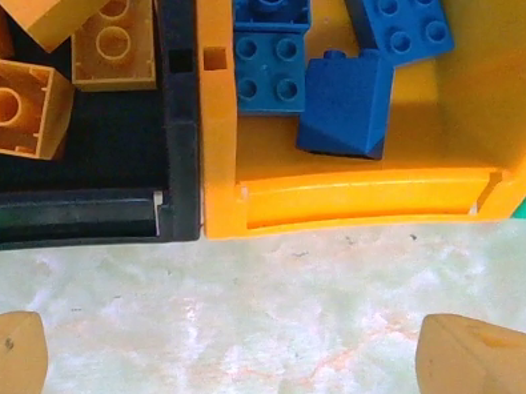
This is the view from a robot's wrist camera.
Q: Which way in the frame, right or left, does the orange bin seen at (484, 113) need to be nudged to align with the gripper?
A: left
Q: Which side should the gripper move toward to decrease its distance from the blue lego seen at (348, 89)?
A: right
